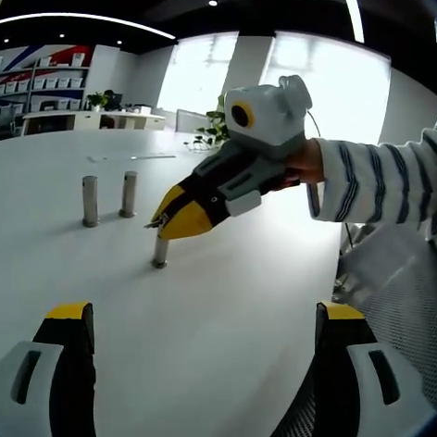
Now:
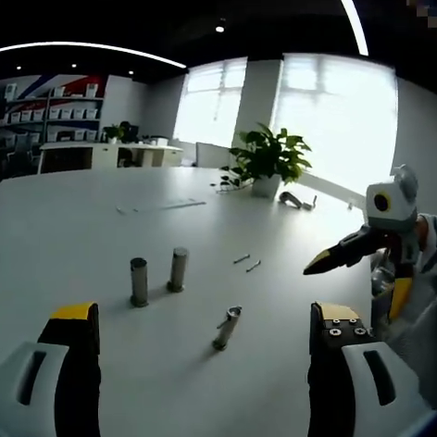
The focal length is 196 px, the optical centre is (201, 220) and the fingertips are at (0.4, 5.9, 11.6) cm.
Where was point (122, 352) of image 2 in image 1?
[64, 263]
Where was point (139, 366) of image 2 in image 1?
[75, 275]
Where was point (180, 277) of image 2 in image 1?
[130, 201]
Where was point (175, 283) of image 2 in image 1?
[126, 209]
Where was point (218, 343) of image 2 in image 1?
[156, 260]
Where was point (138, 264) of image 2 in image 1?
[88, 181]
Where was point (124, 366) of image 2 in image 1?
[62, 275]
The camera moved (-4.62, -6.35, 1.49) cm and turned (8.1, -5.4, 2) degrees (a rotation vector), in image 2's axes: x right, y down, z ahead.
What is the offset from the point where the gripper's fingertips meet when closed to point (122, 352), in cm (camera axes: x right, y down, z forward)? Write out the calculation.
Match in image 1: (64, 263)
Lens distortion: too large to triangulate
Depth ~ 15.9 cm
Right of the camera ~ -8.2 cm
Down from the camera ~ 13.9 cm
From the fingertips = (right, down, depth) - fingertips = (-8.2, 13.9, 15.9) - (0.4, 5.9, 11.6) = (-8.6, 8.0, 4.3) cm
Between the fingers? no
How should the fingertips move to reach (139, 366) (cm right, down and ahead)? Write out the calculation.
Match in image 1: (75, 275)
Lens distortion: too large to triangulate
Depth ~ 14.9 cm
Right of the camera ~ -6.2 cm
Down from the camera ~ 14.7 cm
From the fingertips = (right, down, depth) - fingertips = (-6.2, 14.7, 14.9) - (0.4, 5.9, 11.6) = (-6.6, 8.8, 3.3) cm
Between the fingers? no
